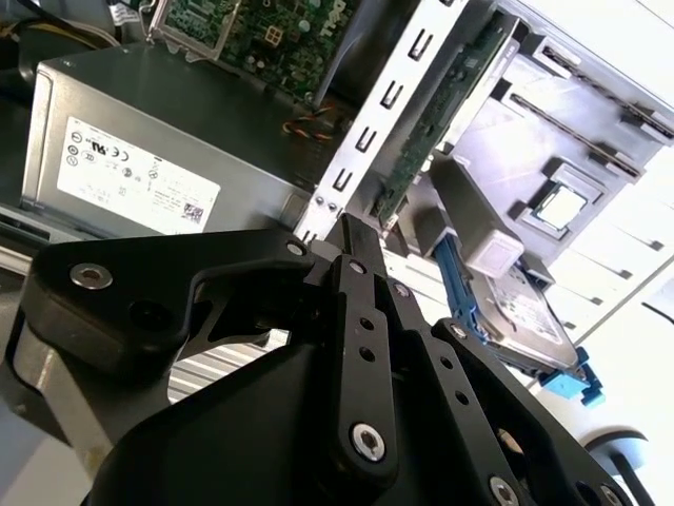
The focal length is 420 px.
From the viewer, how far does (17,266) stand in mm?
230

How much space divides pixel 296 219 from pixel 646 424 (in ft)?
7.444

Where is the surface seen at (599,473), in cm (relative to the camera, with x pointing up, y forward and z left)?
(-4.5, 8.3, -5.3)

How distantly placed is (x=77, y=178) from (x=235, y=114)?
9.6 cm

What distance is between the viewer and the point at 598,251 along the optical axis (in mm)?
416

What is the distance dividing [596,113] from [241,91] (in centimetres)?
28.5

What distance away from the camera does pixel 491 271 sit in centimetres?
25.8

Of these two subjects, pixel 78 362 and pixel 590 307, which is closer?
pixel 78 362

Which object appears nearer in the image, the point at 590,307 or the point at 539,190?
the point at 539,190

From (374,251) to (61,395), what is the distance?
3.83 inches

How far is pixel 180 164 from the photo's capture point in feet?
0.695

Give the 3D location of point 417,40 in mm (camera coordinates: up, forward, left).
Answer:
(85, 167, -33)

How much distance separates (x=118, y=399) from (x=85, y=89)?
0.597ft

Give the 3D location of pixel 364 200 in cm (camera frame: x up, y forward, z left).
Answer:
(4.7, 38.4, -2.7)

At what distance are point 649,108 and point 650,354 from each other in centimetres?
168.6

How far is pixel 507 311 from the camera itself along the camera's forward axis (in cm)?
31.2

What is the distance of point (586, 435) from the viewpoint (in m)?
1.864

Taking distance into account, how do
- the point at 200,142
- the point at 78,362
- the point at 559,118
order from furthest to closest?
the point at 559,118
the point at 200,142
the point at 78,362

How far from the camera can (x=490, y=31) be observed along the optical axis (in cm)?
27.1

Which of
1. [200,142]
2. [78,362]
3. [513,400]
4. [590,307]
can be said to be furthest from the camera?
[590,307]

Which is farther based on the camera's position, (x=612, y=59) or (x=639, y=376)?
(x=639, y=376)

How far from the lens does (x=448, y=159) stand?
1.188 ft

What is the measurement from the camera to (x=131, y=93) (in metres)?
0.208
